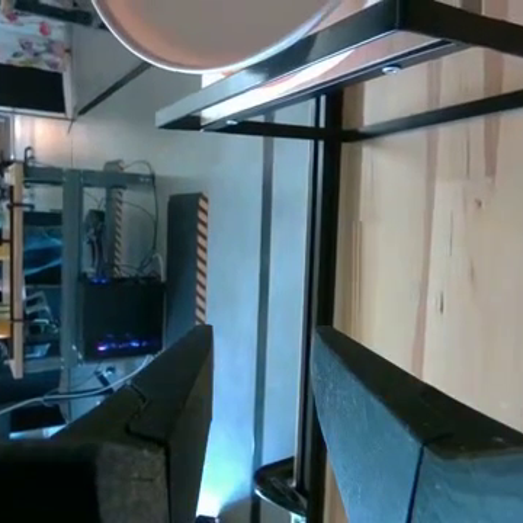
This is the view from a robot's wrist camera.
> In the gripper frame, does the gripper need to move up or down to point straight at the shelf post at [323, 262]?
down
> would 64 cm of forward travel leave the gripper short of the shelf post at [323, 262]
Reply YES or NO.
NO
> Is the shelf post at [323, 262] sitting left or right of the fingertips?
right
